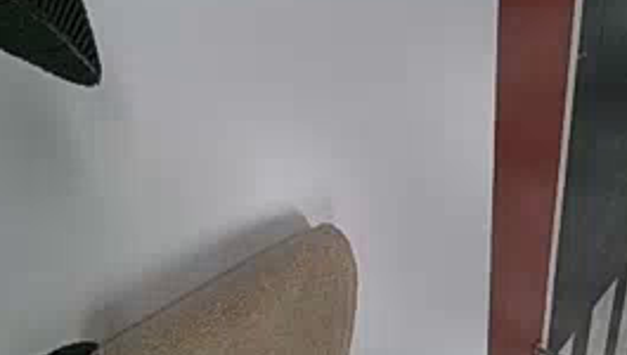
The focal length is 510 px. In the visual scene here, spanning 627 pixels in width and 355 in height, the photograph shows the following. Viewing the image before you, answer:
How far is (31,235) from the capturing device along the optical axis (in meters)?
0.220

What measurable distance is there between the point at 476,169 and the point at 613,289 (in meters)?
4.509

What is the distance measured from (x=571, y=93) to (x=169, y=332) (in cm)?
298.2

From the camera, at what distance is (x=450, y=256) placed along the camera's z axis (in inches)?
19.37

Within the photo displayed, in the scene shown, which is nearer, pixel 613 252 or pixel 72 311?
pixel 72 311

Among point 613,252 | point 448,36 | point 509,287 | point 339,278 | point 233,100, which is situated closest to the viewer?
point 233,100

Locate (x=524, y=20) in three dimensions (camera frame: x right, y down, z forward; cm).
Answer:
(92.9, -69.2, 232.8)

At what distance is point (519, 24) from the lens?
7.549 ft

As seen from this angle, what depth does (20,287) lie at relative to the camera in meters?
0.220

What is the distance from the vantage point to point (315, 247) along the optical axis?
323 mm

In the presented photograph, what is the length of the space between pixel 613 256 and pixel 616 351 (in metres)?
1.407

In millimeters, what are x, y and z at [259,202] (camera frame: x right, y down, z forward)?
(-33, 15, 309)

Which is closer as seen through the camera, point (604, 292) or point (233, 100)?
point (233, 100)

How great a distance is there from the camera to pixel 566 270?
3.291 m

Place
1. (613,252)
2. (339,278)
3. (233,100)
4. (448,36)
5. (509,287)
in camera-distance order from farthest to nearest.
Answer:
(613,252) > (509,287) > (448,36) > (339,278) > (233,100)

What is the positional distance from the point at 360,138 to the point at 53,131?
20.6 centimetres

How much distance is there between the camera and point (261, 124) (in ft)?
0.984

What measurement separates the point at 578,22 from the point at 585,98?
46.4 centimetres

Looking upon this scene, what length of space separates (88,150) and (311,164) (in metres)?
0.145

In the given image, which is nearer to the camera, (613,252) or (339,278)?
(339,278)

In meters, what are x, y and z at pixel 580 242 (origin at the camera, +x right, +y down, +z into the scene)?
(1.762, 0.433, 3.380)

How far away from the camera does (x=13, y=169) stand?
0.211 m

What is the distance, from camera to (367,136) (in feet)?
1.214
